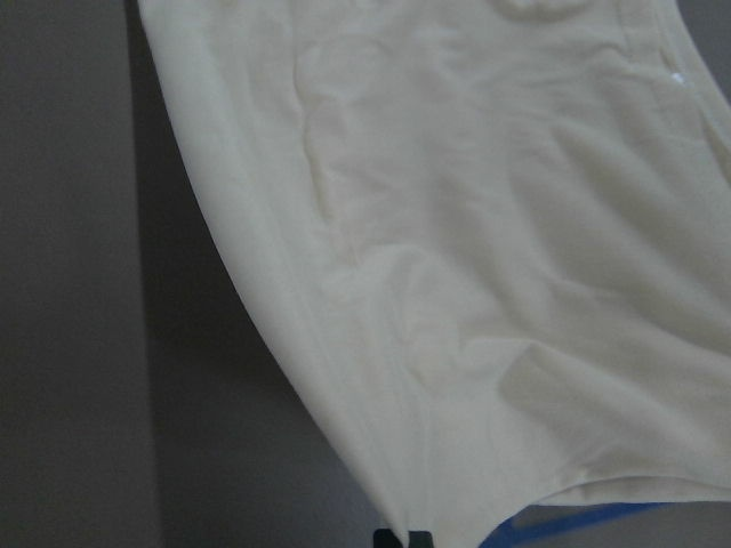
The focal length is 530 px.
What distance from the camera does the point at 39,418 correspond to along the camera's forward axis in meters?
0.227

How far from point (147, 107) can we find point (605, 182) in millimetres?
259

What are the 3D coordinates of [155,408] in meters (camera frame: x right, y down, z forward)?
(-0.096, 0.060, 0.242)

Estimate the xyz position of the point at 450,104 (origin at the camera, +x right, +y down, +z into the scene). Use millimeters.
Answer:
(49, -100, 307)

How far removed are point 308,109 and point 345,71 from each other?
3.1 cm

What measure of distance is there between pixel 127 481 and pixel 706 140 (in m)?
0.424

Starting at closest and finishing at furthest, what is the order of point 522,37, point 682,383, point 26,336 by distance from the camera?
point 26,336
point 682,383
point 522,37

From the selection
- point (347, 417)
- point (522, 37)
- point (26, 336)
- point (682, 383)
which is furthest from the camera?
point (522, 37)

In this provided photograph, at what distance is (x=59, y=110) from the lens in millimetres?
229

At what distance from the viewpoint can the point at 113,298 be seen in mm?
236

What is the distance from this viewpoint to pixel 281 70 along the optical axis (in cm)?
25.2

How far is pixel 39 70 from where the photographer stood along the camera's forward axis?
226 mm

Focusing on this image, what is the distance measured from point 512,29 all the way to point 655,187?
0.434 ft

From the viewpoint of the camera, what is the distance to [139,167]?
0.241 m

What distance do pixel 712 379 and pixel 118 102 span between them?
0.315 metres

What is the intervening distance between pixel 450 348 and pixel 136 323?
14.3cm

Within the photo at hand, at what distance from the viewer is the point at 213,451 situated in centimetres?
25.1

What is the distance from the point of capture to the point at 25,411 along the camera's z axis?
0.739 ft

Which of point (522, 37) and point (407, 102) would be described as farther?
point (522, 37)

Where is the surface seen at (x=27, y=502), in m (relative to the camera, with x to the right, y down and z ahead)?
(-0.144, 0.097, 0.225)

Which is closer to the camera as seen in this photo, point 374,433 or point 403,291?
point 374,433

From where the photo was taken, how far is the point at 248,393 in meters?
0.257

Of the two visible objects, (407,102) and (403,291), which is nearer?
(403,291)
